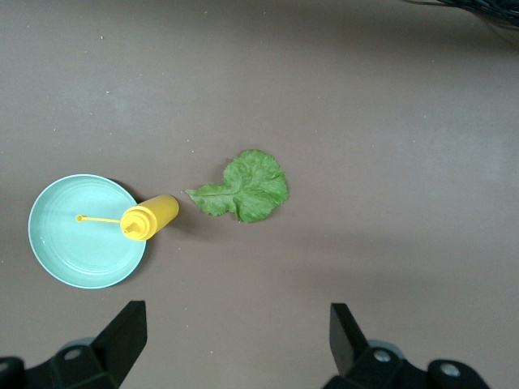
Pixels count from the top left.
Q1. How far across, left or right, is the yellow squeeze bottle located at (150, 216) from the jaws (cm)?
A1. left: 13.8 centimetres

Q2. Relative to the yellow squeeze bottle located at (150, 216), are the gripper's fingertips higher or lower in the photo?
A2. lower

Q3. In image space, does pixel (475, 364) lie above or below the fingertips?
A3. below

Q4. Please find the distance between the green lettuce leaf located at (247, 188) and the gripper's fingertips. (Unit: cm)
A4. approximately 38.5 centimetres

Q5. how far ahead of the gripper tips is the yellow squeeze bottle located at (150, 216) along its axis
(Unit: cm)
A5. approximately 26.8 centimetres

